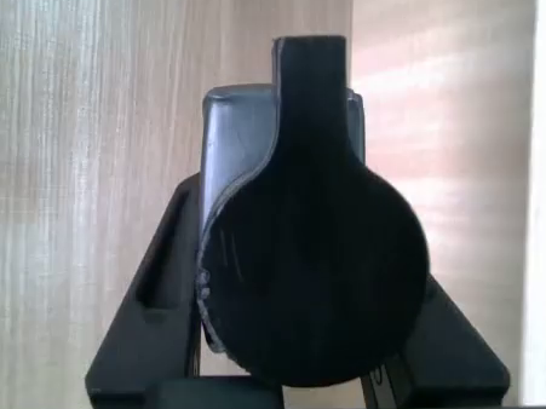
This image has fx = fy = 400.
(1) Which is the more faraway one, pixel (x=113, y=231) or pixel (x=365, y=39)?
Solution: pixel (x=365, y=39)
(2) Distance of pixel (x=119, y=159) from the lens? (Unit: cm) Digits only.
Solution: 31.9
(3) I need to know: is pixel (x=64, y=323) over 60 cm from the camera? Return a boolean.
Solution: False
(4) Range to pixel (x=102, y=163)? (Unit: cm) Digits only.
Solution: 30.8
(5) Tell me how far into the scene pixel (x=67, y=53) sits, measured from the camera. (Unit: cm) Digits only.
Solution: 28.4
(6) How far off is pixel (x=29, y=251) from whoever took this picture? (Unit: cm) Digits only.
Solution: 27.1
